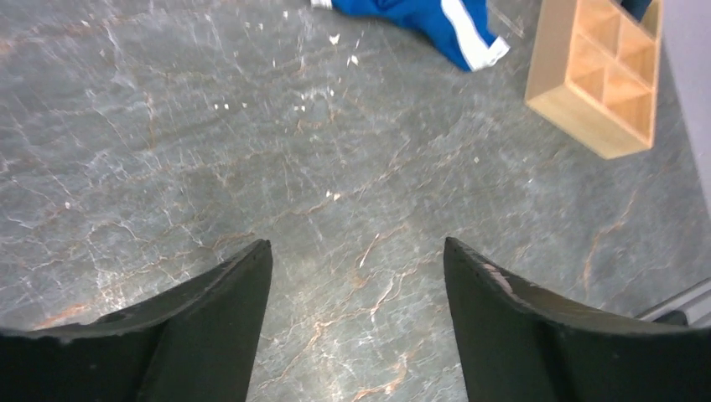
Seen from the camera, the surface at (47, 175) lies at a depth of 22 centimeters.
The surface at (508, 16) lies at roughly 43 centimeters from the camera.
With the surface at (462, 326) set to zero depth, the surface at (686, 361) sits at -8 centimeters.
